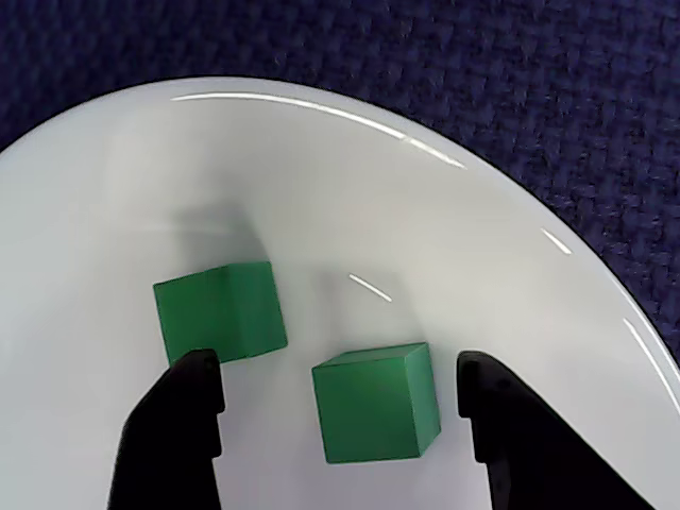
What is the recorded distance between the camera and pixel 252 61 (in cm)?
14.7

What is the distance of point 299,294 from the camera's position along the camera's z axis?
0.141 metres

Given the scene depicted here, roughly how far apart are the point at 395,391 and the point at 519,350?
31 millimetres

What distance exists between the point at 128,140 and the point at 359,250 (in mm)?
62

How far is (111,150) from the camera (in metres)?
0.126

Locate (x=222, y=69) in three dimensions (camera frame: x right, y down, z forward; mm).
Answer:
(-44, -50, 148)

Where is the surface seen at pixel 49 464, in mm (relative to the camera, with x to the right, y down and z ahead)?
(-107, 69, 145)

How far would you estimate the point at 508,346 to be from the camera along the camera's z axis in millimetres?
128

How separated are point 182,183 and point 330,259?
41 millimetres

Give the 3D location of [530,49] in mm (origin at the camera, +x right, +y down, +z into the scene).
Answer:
(37, -50, 134)

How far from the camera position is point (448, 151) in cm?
11.6

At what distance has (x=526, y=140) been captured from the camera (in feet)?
0.441

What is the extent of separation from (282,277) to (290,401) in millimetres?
31

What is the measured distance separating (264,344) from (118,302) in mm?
51

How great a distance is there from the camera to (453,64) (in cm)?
13.8

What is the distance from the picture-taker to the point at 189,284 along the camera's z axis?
0.125 meters

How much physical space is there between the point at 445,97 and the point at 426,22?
22mm

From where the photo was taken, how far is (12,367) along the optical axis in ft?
0.466
